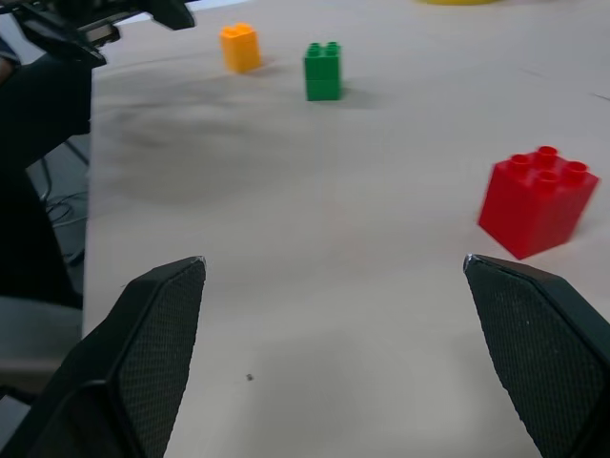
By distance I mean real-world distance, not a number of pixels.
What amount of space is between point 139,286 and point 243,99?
0.302 metres

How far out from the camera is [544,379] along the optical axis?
0.069 meters

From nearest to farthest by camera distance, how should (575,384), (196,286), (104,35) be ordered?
(575,384) → (196,286) → (104,35)

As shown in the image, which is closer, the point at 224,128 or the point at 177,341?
the point at 177,341

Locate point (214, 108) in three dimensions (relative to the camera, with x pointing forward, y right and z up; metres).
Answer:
(0.341, -0.078, 0.109)

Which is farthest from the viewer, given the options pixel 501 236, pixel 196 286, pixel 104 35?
pixel 104 35

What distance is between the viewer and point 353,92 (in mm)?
337

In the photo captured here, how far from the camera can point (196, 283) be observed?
9.3 cm

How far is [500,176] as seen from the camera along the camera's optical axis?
6.96 inches

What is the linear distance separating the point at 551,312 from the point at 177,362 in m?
0.073

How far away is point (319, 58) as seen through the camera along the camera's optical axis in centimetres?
31.4

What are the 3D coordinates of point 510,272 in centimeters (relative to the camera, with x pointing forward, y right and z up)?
(8.2, 4.6, -1.0)

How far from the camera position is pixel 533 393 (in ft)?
0.237

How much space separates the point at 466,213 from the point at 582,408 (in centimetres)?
14.7

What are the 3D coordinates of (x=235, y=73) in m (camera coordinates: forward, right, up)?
(0.401, -0.070, 0.165)

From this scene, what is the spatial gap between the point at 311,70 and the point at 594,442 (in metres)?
0.312

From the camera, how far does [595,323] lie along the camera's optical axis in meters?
0.064

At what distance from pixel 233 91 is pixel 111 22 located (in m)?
0.115

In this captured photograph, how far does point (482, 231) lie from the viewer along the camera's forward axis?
188 mm

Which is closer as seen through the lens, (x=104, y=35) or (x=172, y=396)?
(x=172, y=396)

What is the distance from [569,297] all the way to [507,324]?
0.047 feet

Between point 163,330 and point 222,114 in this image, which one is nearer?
point 163,330

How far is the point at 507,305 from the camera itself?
8.2 cm
